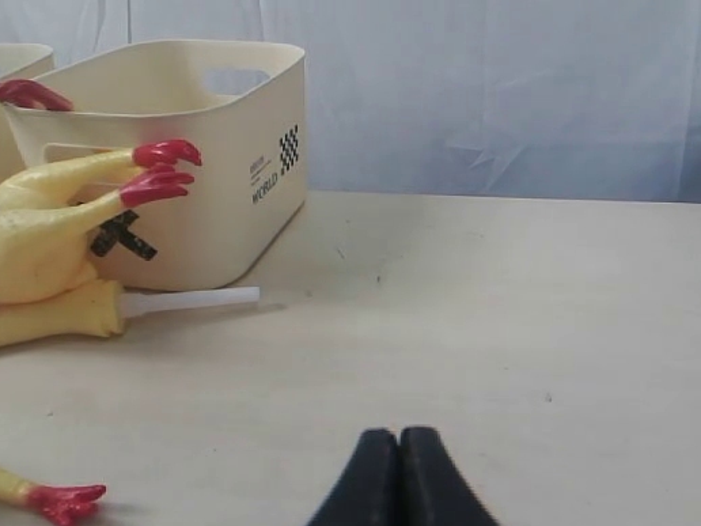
**Measure the gap from the fingertips to the rubber chicken at 34,284. Use m.**
~0.397 metres

